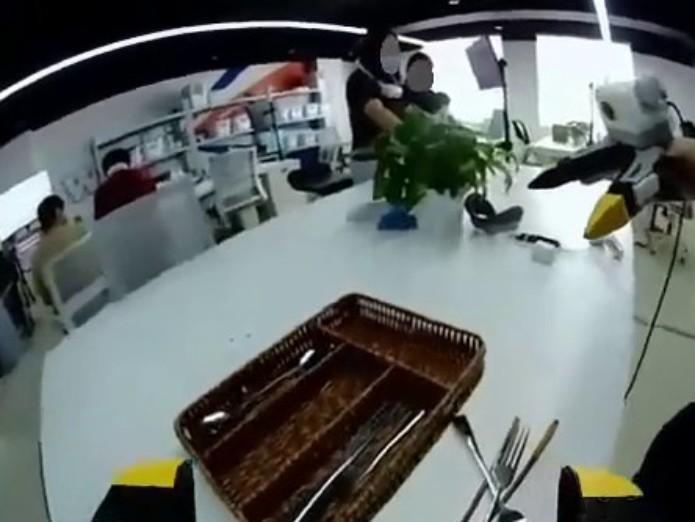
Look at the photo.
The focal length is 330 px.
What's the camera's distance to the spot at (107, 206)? Around 5.0 feet.
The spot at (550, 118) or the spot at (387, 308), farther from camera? The spot at (550, 118).
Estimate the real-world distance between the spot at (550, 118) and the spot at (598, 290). Around 15.0 feet.
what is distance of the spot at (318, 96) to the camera Around 17.3 feet.
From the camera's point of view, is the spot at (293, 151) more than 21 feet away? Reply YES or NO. NO.
